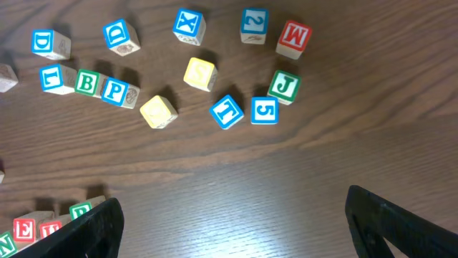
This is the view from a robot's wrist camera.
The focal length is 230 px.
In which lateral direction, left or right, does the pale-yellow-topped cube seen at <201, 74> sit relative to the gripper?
left
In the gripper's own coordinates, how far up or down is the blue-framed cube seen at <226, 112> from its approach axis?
down 1.0in
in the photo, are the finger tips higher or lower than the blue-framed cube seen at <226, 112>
lower
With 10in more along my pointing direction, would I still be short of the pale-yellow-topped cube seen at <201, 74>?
no
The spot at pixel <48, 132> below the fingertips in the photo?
no
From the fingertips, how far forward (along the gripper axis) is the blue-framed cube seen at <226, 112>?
7.1in
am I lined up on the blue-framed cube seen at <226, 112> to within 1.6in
yes
